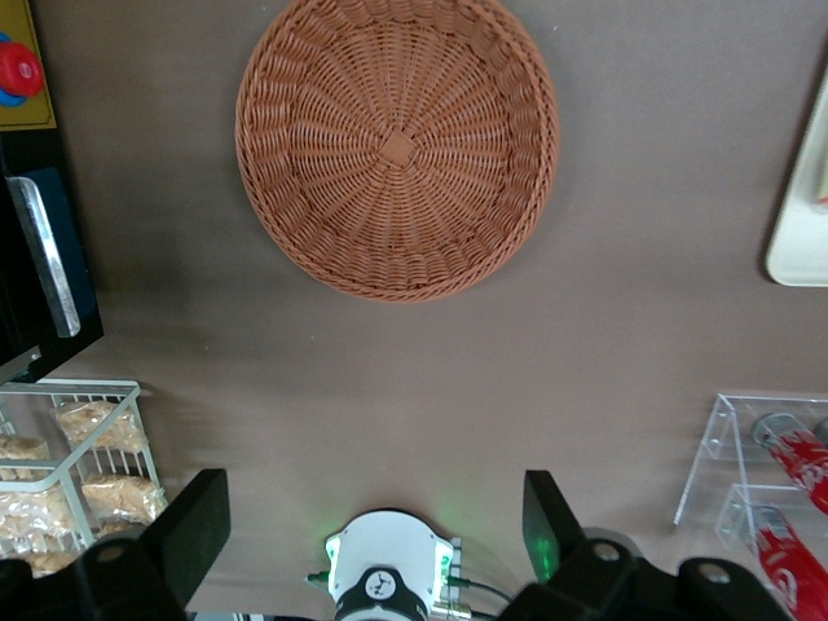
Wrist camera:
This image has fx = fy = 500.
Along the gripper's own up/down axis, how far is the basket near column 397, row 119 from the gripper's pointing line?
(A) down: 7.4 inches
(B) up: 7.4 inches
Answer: (B) up: 7.4 inches
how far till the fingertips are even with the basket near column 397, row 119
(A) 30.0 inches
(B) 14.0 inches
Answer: (B) 14.0 inches
